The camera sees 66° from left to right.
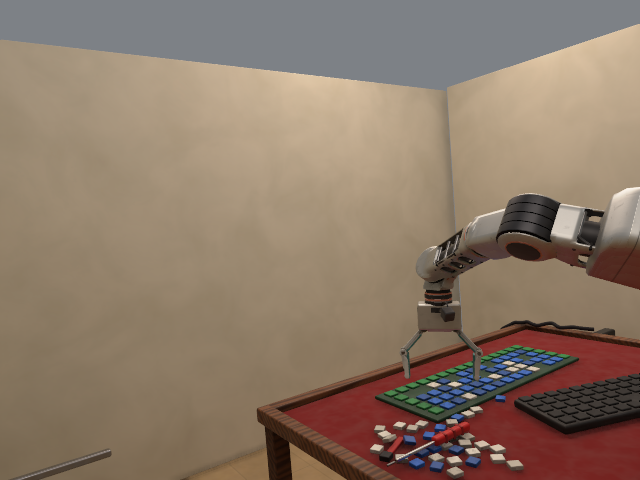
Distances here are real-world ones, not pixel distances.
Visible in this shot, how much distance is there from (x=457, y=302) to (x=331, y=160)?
2.12 meters

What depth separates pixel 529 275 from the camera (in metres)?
3.25

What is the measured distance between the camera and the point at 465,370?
1681 millimetres

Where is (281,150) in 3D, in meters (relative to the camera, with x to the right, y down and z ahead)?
(-0.230, -0.535, 2.930)

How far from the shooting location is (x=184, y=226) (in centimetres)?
259.2

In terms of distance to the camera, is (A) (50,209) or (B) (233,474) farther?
(B) (233,474)

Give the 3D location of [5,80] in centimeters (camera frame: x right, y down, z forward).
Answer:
(-137.3, -69.7, 214.1)

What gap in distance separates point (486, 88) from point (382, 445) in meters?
2.83

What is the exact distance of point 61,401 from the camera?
2.26 metres

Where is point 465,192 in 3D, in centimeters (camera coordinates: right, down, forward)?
(107.1, -35.0, 360.9)

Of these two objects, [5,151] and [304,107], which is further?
[304,107]

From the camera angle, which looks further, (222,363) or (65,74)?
(222,363)

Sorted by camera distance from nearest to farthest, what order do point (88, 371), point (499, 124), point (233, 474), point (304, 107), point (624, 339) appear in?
point (624, 339), point (88, 371), point (233, 474), point (304, 107), point (499, 124)

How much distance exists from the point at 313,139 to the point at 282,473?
2074 millimetres

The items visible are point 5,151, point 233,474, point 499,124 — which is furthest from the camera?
point 499,124

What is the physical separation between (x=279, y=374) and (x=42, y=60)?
6.662 ft

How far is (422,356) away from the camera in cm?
187.6

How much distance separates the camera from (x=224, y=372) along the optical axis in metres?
2.72

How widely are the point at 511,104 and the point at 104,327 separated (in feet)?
9.17

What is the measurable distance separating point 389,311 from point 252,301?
107.1 cm

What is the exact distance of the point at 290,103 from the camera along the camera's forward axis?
2.97m

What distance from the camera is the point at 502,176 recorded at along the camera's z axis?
10.970 feet

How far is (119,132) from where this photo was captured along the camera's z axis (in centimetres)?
240.8
